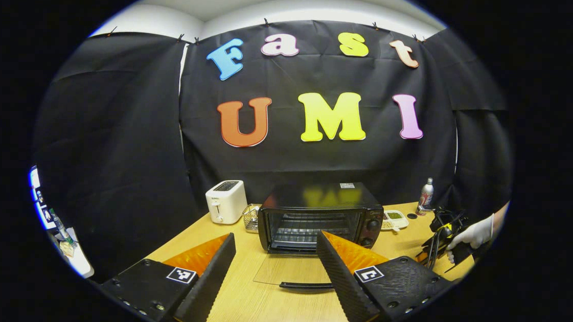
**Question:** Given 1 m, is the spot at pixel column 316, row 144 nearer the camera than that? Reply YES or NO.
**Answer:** YES.

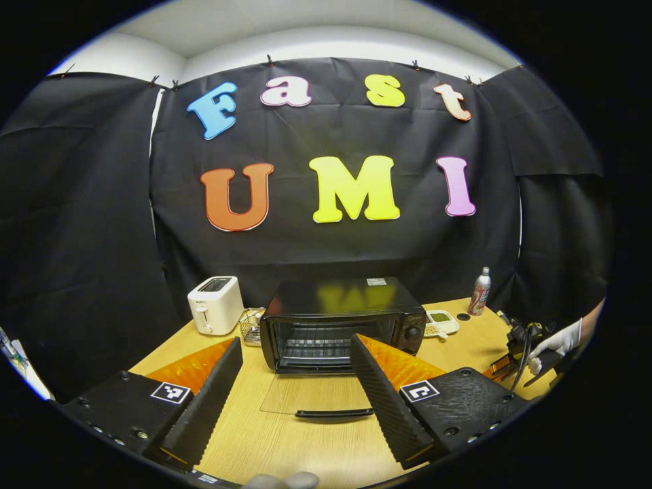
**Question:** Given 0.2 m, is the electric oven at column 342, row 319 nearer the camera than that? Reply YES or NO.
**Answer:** NO.

